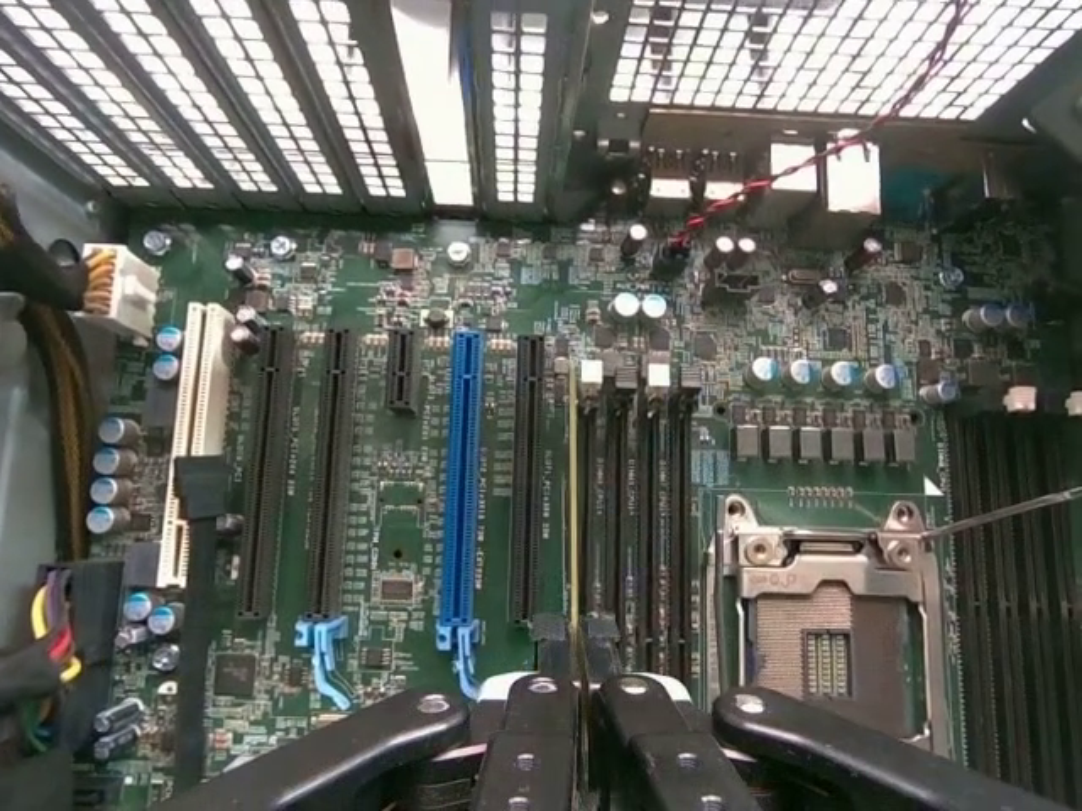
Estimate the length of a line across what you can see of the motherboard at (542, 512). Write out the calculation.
True size ≈ 26.7 cm
Endpoints: (107, 512), (949, 512)
Size in the image = 949 - 107 = 842 px
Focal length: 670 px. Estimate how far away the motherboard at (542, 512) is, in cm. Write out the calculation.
Depth = focal length × true size / size in the image = 670 × 26.7 / 842 = 21.2 cm
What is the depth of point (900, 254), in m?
0.23
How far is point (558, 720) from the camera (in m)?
0.10
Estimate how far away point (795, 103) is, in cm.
19.3
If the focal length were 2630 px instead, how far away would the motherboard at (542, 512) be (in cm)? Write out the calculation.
Depth = focal length × true size / size in the image = 2630 × 26.7 / 842 = 83.4 cm
